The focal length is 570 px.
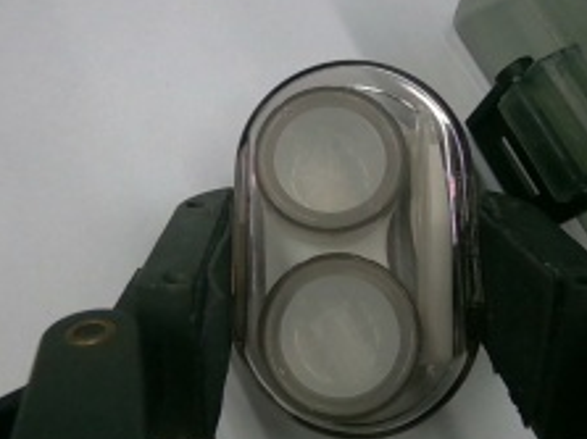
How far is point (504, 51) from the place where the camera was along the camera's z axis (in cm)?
10.5

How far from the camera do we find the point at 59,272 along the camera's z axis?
0.375 ft

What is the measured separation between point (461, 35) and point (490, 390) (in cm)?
7.3

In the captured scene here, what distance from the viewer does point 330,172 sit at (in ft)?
0.285

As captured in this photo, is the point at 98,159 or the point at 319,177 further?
the point at 98,159

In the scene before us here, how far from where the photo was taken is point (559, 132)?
0.087 metres

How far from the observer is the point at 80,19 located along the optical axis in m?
0.128

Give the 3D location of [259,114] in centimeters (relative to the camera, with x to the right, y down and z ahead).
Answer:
(-0.6, -1.7, 9.3)

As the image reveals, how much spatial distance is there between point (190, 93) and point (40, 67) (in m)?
0.035

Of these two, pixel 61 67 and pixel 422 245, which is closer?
pixel 422 245

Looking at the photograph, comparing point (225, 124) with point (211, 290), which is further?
point (225, 124)

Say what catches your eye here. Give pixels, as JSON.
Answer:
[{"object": "small clear oval case", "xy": [351, 245]}]

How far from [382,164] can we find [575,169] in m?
0.030

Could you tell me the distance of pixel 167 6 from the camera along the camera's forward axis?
5.05 inches

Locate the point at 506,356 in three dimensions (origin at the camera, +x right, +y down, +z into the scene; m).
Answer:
(0.030, 0.019, 0.080)

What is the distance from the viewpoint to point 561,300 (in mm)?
67

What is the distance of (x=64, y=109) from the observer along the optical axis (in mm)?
123
